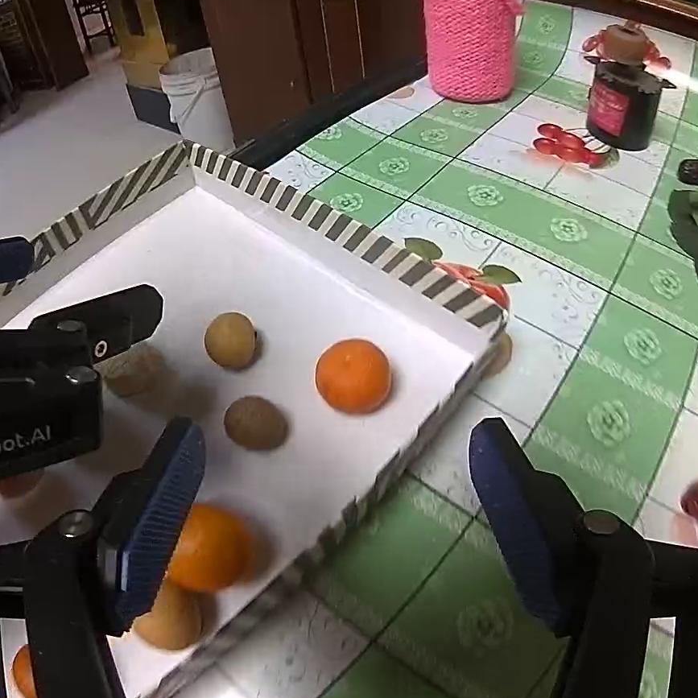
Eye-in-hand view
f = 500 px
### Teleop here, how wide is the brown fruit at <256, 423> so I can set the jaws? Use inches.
Around 1.0 in

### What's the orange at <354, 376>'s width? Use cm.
Around 3.0 cm

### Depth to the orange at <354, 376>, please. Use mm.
Around 190 mm

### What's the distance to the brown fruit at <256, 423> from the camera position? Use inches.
Around 7.2 in

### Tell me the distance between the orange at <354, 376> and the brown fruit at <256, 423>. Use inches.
Around 1.7 in

